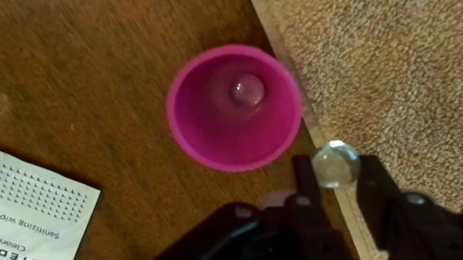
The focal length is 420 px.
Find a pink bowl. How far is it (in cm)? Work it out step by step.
Position in the image: (233, 139)
Opposite edges: (188, 63), (280, 155)
Size in pixels = sqrt((280 - 188)^2 + (155 - 63)^2) = 130 px
Actual size ≈ 6.2 cm
Depth = focal length * actual size / size in pixels = 420 * 6.2 / 130 = 20.0 cm
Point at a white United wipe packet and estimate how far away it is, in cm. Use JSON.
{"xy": [30, 206], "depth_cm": 23.9}
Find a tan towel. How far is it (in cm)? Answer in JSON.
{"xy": [442, 21], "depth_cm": 20.1}
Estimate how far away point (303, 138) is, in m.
0.230
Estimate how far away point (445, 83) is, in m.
0.214
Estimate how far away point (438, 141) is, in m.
0.229
